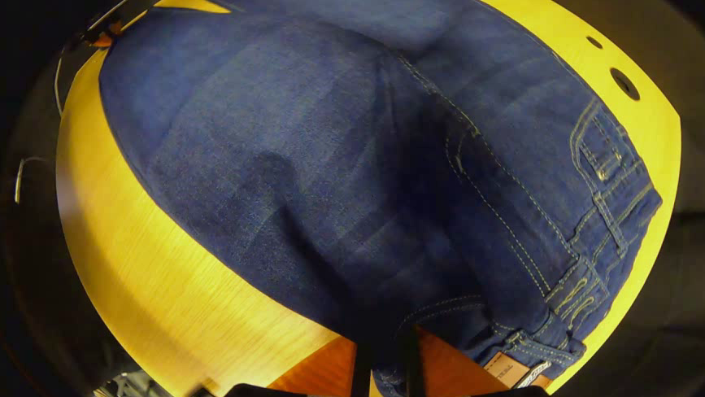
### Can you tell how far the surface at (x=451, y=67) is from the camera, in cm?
14.9 centimeters from the camera.

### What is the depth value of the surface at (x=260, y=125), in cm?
Approximately 13.3 centimeters.

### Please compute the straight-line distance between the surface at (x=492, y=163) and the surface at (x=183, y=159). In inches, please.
Best guess: 7.3 inches.

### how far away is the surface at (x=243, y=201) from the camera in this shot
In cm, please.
13.0 centimeters from the camera.

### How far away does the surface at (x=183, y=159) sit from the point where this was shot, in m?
0.139 meters.

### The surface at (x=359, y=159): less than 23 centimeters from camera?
yes

